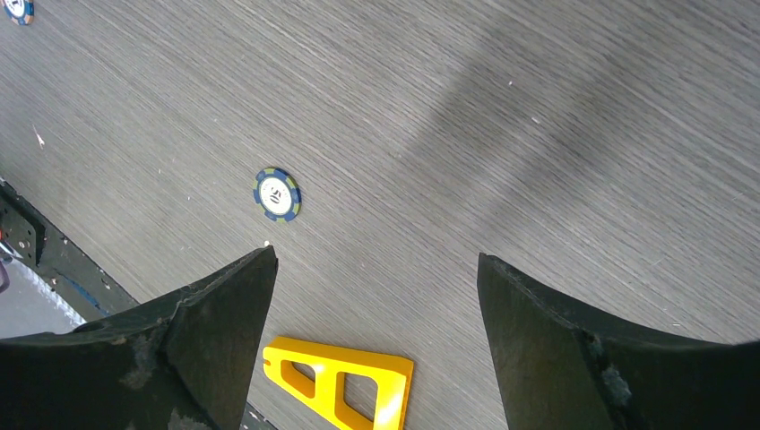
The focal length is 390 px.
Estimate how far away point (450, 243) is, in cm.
23.1
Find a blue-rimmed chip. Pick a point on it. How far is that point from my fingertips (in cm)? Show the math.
Where the fingertips would meet: at (374, 260), depth: about 14.9 cm
Blue-rimmed chip: at (275, 187), depth: about 27.0 cm
Ahead = object depth - fingertip depth = 27.0 - 14.9 = 12.1 cm
Right of the fingertips: about -7.1 cm
Down from the fingertips: about -3.7 cm
Distance = sqrt(ahead^2 + right^2 + down^2) = sqrt(12.1^2 + (-7.1)^2 + (-3.7)^2) = 14.5 cm
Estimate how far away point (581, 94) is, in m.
0.18
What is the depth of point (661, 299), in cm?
19.3
